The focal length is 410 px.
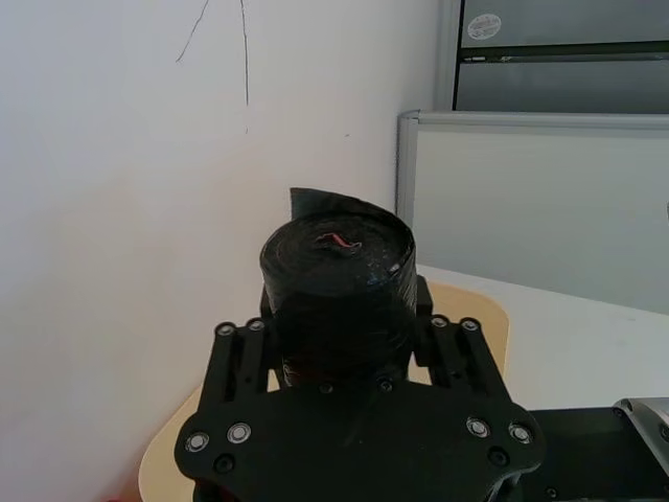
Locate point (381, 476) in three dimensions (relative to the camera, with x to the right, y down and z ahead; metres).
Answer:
(0.010, 0.048, 0.090)

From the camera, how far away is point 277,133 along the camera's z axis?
42.5cm

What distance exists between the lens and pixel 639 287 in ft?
2.263

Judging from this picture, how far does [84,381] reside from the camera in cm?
27.8

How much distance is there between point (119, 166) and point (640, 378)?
54.8 centimetres

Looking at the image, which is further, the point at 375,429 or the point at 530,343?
the point at 530,343

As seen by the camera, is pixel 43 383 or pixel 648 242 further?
pixel 648 242

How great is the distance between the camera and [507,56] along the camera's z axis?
34.77 inches

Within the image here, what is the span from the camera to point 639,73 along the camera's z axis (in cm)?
80.0

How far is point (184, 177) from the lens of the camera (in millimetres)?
325

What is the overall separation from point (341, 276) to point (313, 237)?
0.023m

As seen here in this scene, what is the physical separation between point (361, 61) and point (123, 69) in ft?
1.248

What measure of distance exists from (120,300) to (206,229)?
0.095m

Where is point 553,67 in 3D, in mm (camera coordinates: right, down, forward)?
(458, -395, 856)

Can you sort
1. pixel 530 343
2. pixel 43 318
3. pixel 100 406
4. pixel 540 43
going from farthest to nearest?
pixel 540 43, pixel 530 343, pixel 100 406, pixel 43 318

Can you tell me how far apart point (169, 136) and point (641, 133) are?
651mm

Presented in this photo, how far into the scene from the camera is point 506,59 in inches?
34.85

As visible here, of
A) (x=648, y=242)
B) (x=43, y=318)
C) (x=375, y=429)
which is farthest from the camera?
(x=648, y=242)

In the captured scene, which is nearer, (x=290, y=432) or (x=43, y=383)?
(x=290, y=432)

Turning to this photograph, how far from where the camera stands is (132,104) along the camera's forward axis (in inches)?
10.73

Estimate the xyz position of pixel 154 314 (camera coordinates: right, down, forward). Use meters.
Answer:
(-0.142, 0.046, 0.323)

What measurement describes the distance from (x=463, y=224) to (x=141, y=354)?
0.617 metres

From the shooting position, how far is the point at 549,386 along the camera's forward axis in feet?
1.473
